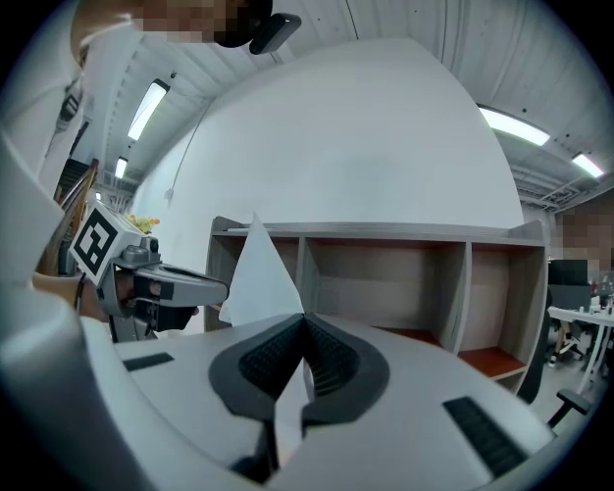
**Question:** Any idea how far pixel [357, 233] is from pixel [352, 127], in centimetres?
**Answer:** 44.0 cm

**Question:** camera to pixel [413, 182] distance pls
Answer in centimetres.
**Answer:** 34.3 cm

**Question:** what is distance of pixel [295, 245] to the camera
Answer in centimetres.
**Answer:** 45.0 cm

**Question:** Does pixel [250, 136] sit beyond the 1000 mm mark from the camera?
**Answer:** nope

